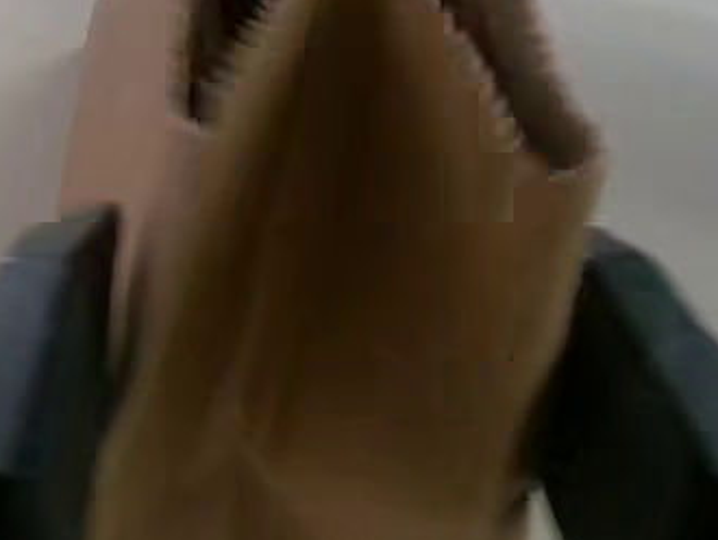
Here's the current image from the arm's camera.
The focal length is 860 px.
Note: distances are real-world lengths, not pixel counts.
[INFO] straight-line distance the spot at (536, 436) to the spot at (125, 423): 4.0 centimetres.
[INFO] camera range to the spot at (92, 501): 8.3 centimetres.
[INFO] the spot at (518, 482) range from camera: 8.5 centimetres.
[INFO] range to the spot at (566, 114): 7.3 centimetres.
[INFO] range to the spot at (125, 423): 8.6 centimetres.
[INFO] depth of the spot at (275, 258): 8.5 centimetres.
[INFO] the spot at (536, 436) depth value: 8.3 centimetres.
